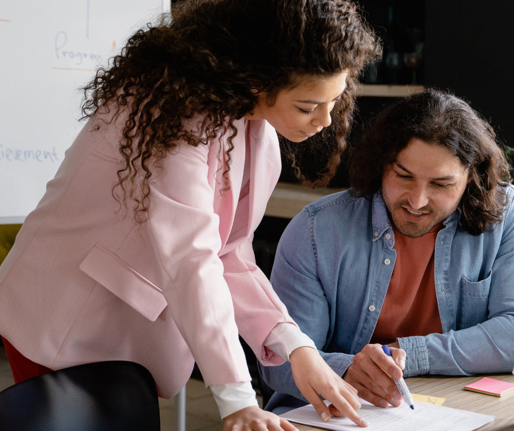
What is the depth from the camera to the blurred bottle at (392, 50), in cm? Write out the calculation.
Opposite edges: (390, 5), (394, 84)
Actual span across the view ≈ 36.7 cm
Apparent span = √((394 - 390)² + (84 - 5)²) = 79 px
Focal length ≈ 580 px
Distance from the camera = focal length × actual span / apparent span = 580 × 36.7 / 79 = 269.4 cm
